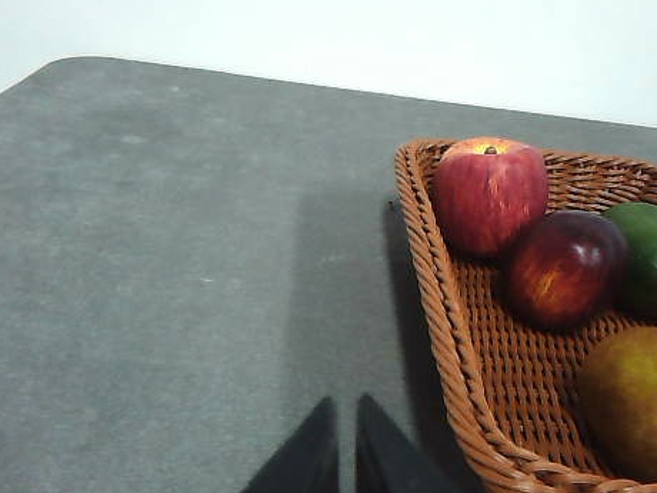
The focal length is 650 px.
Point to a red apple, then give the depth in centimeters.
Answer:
(490,195), 36.6 centimeters

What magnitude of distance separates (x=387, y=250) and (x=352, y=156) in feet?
0.512

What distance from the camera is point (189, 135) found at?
55.1cm

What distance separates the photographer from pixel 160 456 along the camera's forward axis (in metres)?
0.260

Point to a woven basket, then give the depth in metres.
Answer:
[452, 330], 0.253 metres

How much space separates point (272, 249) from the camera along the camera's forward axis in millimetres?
408

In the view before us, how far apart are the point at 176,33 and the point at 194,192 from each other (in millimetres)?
303

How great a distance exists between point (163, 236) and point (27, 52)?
1.373 feet

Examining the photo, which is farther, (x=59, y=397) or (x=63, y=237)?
(x=63, y=237)

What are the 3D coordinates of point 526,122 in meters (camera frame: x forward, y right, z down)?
(0.698, 0.214, -0.134)

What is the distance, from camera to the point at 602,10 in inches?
26.38

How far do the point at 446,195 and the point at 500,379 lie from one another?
12.1 cm

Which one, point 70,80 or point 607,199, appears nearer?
point 607,199

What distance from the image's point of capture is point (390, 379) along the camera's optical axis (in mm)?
314

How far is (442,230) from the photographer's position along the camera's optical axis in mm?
392

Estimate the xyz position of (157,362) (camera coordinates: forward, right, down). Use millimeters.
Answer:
(308, -80, 55)

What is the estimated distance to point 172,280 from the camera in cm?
36.7

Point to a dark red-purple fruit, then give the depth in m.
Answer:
(564,269), 0.320 m

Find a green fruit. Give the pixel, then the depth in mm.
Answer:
[656, 256], 342 mm

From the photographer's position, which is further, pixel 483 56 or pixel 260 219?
pixel 483 56

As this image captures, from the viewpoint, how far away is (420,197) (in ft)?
1.167
